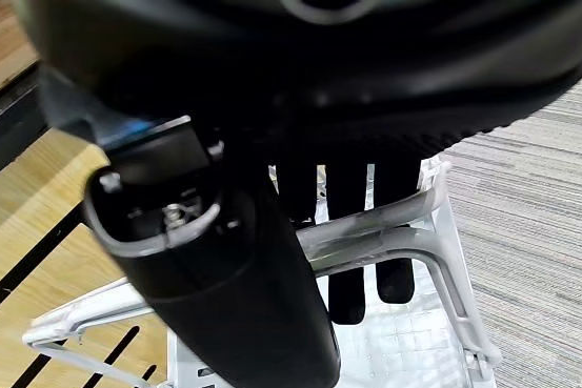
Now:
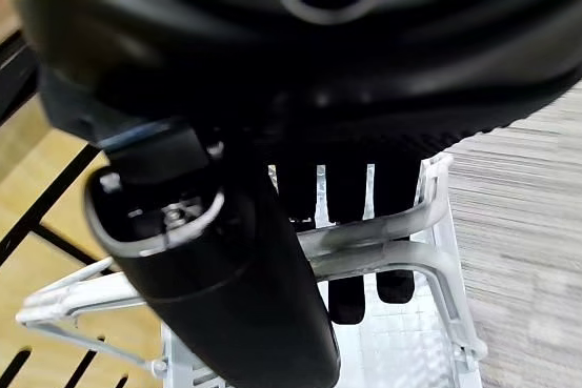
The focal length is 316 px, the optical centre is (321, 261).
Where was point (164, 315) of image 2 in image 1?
on the gripper
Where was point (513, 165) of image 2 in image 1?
[579, 197]
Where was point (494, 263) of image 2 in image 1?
[547, 302]
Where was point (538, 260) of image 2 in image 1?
out of view
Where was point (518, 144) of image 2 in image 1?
out of view
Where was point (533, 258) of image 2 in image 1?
out of view
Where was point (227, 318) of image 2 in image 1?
on the gripper
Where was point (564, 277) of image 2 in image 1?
out of view
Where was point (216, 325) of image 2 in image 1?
on the gripper
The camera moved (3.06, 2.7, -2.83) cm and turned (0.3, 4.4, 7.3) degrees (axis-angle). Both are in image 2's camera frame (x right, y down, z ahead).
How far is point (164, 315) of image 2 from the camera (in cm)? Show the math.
Same point in image 1: it moves with the camera, so can't triangulate
Estimated depth: about 6.4 cm
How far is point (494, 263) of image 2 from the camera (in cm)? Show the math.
Same point in image 1: (547, 302)
Lens distortion: small
With the camera's turn undone = (547, 302) rotated by (-0.3, -4.4, -7.3) degrees = (516, 275)
Parallax in x = 516 - 494 = 22 px
Pixels from centre = 516 - 321 = 195 px
Depth = (focal length * move right - pixels from centre * move ahead) / parallax = (316 * 3.06 - 195 * (-2.83)) / 22 = (966.96 - (-551.85)) / 22 = 1518.81 / 22 = 69.0 cm
